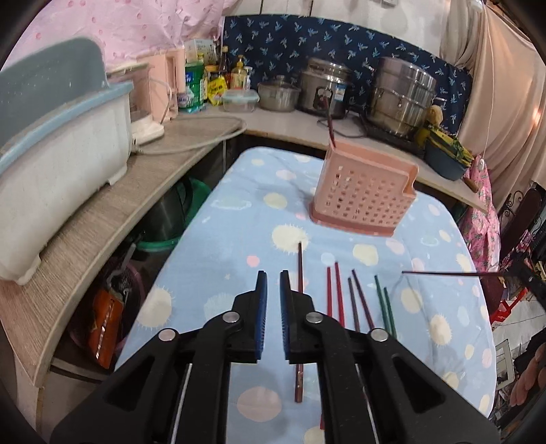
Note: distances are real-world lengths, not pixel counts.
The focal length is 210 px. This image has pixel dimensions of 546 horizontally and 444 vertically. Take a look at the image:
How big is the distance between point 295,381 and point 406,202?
340mm

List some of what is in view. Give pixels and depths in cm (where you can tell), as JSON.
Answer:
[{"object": "pink perforated plastic basket", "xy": [361, 198], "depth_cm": 33.2}, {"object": "loose reddish-brown chopstick", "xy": [300, 266], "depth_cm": 30.7}, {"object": "wood-grain counter", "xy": [85, 232]}]

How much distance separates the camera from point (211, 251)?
0.305 meters

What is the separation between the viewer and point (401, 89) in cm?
56.2

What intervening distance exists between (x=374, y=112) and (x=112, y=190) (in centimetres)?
91.3

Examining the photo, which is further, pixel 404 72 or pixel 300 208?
pixel 404 72

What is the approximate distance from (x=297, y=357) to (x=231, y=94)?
0.885 meters

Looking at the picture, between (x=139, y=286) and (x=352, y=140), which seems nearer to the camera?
(x=139, y=286)

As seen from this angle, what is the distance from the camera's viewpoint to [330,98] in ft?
2.447

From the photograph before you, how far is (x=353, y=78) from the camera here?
86.9 centimetres

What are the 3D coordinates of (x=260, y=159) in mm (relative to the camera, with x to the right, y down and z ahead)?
(-33, -158, 523)

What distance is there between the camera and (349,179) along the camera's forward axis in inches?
12.51

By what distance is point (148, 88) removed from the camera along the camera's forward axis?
423 mm

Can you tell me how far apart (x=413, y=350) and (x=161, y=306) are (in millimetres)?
367

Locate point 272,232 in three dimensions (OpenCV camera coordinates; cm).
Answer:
(-0.1, 1.8, 35.0)

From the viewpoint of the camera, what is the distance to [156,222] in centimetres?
52.3

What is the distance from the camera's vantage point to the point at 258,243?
0.329 m

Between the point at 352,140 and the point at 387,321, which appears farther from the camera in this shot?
the point at 352,140
